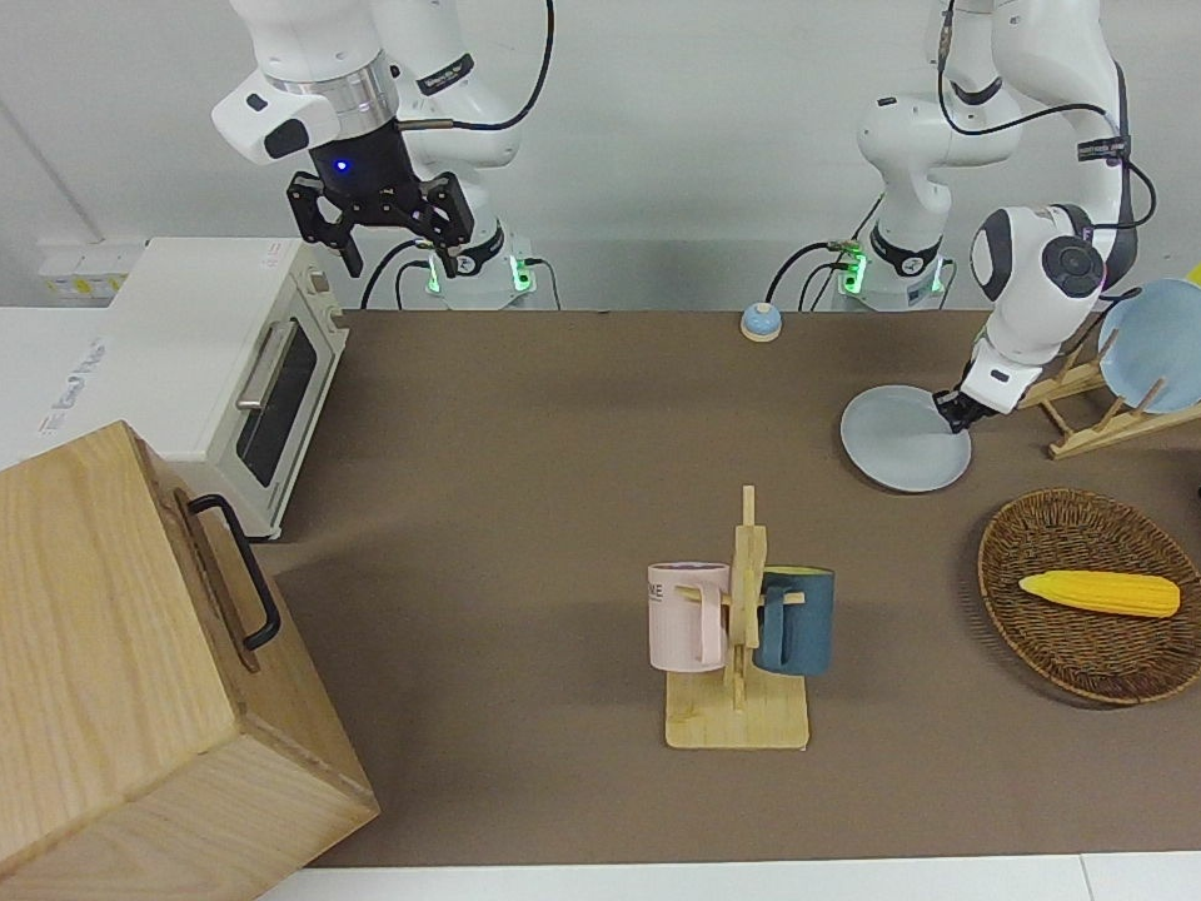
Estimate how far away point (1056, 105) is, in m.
0.883
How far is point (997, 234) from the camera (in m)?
0.877
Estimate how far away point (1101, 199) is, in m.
0.887
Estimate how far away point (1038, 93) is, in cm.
86.5
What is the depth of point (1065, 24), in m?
0.807
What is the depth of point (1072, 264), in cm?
80.5
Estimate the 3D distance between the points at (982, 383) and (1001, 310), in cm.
8.7
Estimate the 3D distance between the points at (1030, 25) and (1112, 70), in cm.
11.0
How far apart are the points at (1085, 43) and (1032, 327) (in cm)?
30.3
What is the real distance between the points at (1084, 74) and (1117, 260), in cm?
20.7
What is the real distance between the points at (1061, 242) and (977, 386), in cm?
18.4
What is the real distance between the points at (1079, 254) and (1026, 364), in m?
0.142
